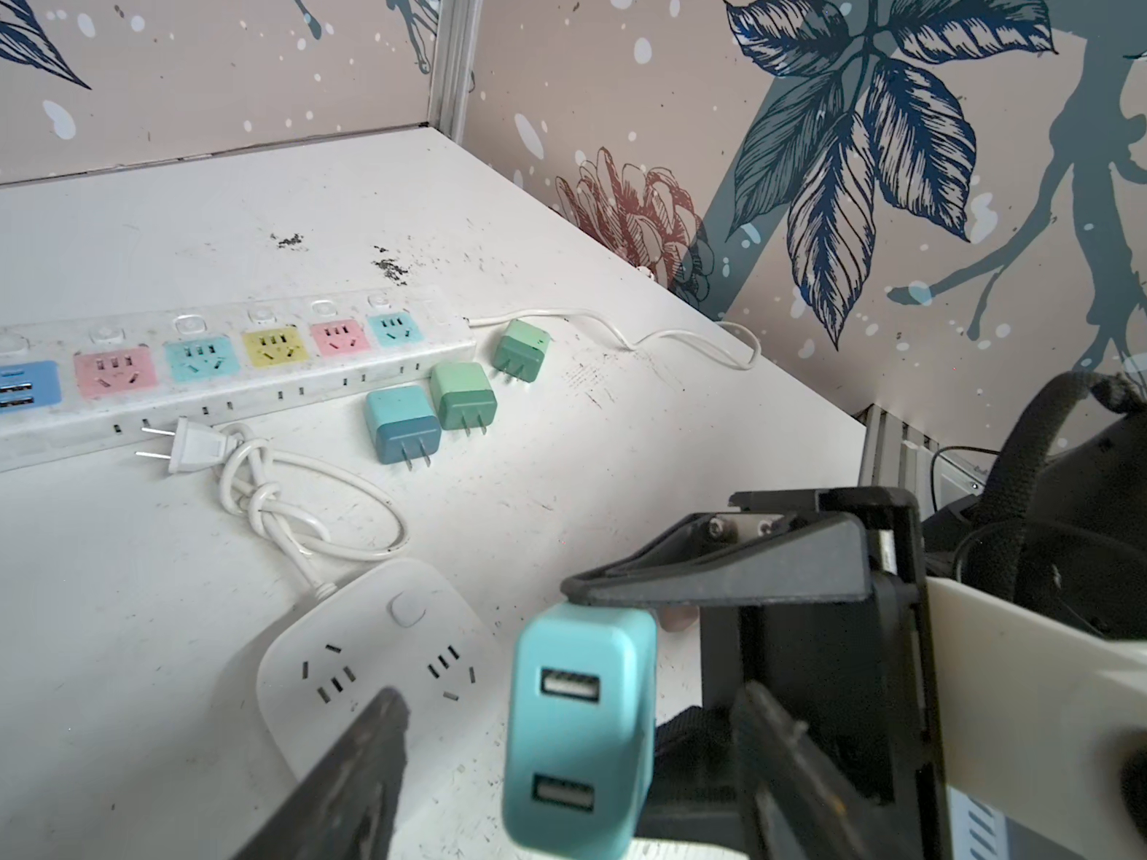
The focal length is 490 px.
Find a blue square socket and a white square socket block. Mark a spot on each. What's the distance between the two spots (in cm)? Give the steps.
Blue square socket: pixel (404, 426), depth ≈ 33.6 cm
White square socket block: pixel (393, 632), depth ≈ 25.0 cm
Difference in the image plane ≈ 10.1 cm
Depth difference = 33.6 - 25.0 = 8.6 cm
Distance = sqrt(difference in the image plane^2 + depth difference^2) = sqrt(10.1^2 + 8.6^2) = 13.3 cm
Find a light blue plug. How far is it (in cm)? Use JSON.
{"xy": [578, 769], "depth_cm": 9.4}
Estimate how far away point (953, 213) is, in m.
0.494
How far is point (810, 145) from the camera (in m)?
0.529
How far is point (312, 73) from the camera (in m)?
0.577
